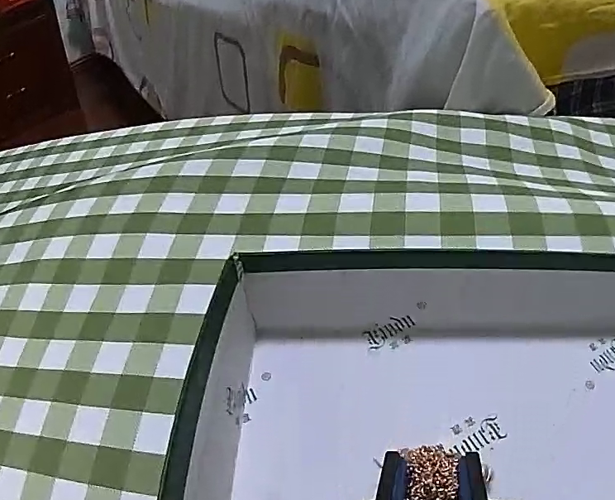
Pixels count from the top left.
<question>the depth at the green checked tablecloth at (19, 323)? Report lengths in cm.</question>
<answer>20.1 centimeters</answer>
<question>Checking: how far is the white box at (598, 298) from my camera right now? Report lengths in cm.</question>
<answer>14.5 centimeters</answer>
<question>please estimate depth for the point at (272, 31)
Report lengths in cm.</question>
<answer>51.3 centimeters</answer>
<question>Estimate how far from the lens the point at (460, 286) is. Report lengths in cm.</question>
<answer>15.1 centimeters</answer>
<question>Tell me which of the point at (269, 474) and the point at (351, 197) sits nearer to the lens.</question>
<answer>the point at (269, 474)</answer>
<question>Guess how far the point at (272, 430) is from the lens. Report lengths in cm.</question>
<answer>14.6 centimeters</answer>
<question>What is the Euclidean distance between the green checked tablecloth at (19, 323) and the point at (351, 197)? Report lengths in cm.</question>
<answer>16.0 centimeters</answer>
